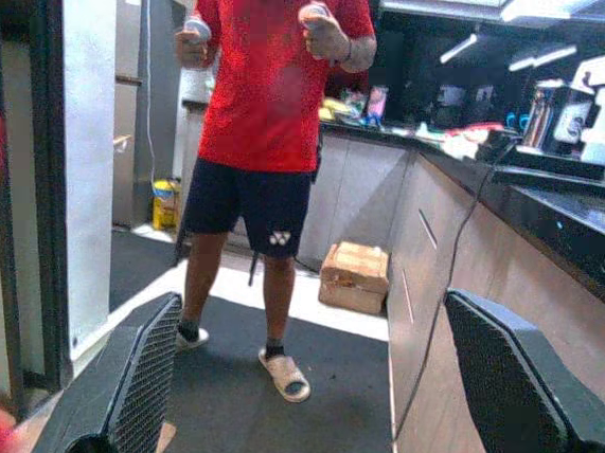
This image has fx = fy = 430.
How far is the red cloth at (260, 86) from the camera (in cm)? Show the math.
Physical span ≈ 28.9 cm
Edges: (216, 86), (323, 86)
Span in pixels = 323 - 216 = 107 px
Depth = focal length · physical span / span in pixels = 430 · 28.9 / 107 = 116.1 cm
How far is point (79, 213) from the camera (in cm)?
111.1
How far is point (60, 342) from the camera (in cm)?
112.0
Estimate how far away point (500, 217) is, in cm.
72.4
